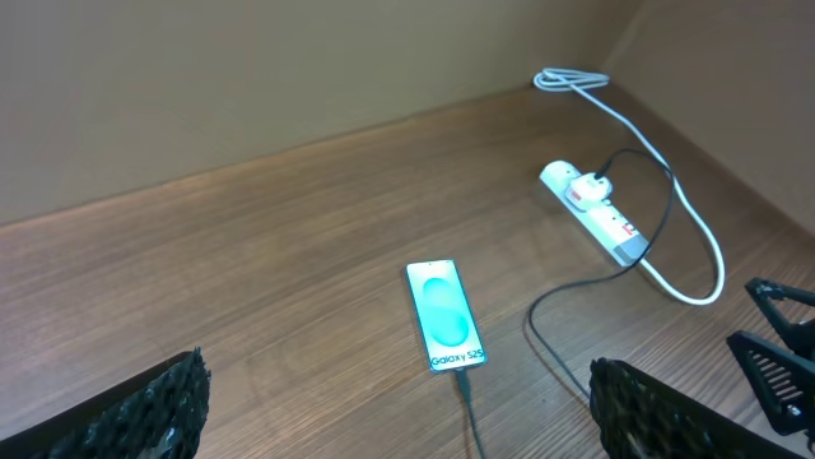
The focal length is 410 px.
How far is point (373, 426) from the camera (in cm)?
42.7
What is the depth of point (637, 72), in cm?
94.1
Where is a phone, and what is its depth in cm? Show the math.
Location: (448, 327)
Edge pixels: (432, 262), (459, 367)
Span in the image = sqrt((459 - 432)**2 + (367 - 262)**2) = 108 px
Actual span ~ 13.8 cm
Depth = focal length * actual span / span in the image = 410 * 13.8 / 108 = 52.4 cm
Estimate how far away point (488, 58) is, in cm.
74.0
